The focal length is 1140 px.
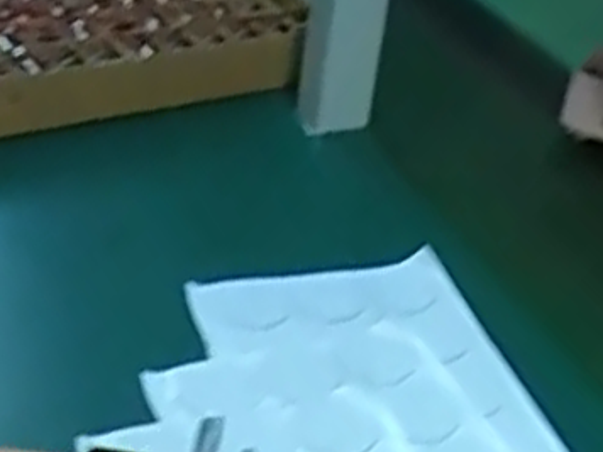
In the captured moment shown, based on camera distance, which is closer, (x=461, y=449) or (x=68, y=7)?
(x=461, y=449)

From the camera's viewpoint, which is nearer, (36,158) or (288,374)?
(288,374)

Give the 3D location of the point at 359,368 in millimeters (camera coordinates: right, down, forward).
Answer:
(28, 68, 549)

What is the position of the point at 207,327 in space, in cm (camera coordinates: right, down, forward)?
(-4.7, 5.0, 56.2)

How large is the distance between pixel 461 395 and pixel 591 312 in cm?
38.8

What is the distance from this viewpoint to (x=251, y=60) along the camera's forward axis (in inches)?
29.58

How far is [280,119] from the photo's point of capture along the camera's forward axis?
2.465ft

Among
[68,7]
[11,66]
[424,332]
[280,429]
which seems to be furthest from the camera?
[68,7]

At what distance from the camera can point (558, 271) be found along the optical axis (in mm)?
890

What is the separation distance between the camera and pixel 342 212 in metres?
0.771

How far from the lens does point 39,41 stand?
717mm

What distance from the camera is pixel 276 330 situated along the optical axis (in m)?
0.566

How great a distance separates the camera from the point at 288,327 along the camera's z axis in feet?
1.863

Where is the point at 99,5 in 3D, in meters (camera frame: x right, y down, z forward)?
(-0.140, -0.152, 0.775)

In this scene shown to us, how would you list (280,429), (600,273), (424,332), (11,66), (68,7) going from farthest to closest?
(600,273), (68,7), (11,66), (424,332), (280,429)

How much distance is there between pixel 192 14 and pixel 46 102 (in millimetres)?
144

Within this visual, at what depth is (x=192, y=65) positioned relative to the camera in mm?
733

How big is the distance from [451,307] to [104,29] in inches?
12.26

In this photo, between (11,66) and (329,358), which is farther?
(11,66)

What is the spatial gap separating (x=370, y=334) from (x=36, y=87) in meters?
0.264

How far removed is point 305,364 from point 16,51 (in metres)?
0.296

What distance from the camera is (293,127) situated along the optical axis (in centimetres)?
74.5

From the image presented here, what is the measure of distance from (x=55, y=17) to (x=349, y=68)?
0.200 meters
